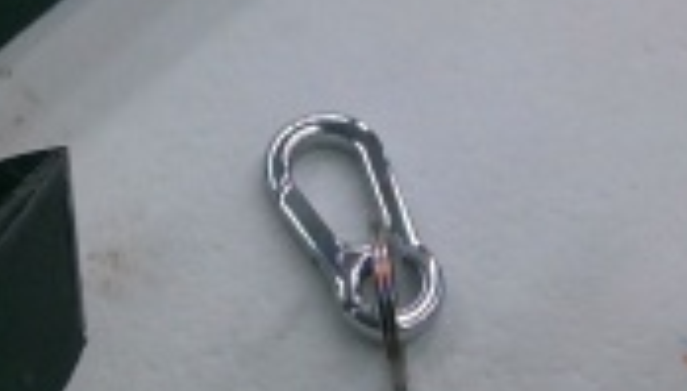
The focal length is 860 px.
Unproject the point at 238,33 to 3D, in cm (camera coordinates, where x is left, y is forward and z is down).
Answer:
(2.3, 18.8, -3.6)

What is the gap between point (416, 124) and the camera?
0.174 m

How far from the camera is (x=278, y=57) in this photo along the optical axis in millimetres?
184

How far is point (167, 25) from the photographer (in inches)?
7.44

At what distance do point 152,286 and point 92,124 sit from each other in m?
0.040

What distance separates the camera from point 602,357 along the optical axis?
14.9cm

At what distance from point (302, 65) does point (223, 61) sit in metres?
0.017

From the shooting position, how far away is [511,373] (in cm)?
14.8

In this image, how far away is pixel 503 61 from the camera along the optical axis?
0.182 metres

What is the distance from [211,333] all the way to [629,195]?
0.082 m

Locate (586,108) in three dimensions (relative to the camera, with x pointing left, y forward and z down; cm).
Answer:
(-4.9, 17.5, -1.8)

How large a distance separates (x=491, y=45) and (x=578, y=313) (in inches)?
2.46

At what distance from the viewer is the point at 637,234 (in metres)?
0.161

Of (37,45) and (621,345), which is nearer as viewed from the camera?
(621,345)

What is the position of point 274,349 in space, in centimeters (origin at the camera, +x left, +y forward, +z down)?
(1.2, 15.0, 2.7)

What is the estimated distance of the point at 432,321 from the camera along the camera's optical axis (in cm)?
15.1

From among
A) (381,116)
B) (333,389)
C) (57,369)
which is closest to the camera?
(57,369)

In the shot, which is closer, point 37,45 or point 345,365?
point 345,365

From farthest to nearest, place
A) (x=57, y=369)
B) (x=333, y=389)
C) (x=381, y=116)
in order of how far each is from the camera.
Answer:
(x=381, y=116)
(x=333, y=389)
(x=57, y=369)

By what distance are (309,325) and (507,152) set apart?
5.3 cm

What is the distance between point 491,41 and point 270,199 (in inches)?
2.37

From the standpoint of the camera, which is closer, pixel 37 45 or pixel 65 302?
pixel 65 302

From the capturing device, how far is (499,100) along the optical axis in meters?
0.177
